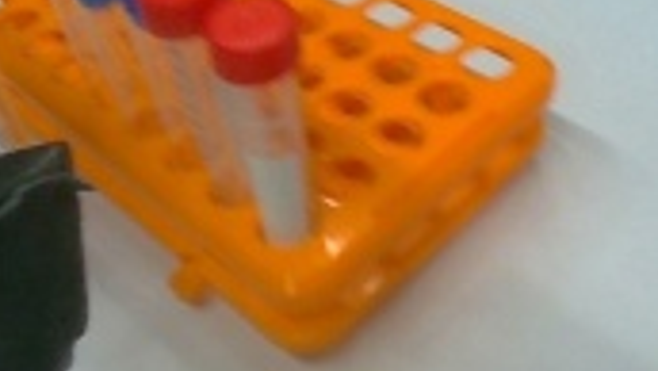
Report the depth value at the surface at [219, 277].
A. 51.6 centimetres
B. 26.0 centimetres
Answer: B. 26.0 centimetres
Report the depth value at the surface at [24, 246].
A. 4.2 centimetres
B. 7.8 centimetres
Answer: B. 7.8 centimetres
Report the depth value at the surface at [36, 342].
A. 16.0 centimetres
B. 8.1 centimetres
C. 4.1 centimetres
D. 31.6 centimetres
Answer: B. 8.1 centimetres
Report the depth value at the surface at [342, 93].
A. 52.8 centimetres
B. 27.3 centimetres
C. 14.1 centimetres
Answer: B. 27.3 centimetres
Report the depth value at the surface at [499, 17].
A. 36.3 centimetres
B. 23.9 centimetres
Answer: A. 36.3 centimetres
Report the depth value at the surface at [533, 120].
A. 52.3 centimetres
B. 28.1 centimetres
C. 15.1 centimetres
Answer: B. 28.1 centimetres
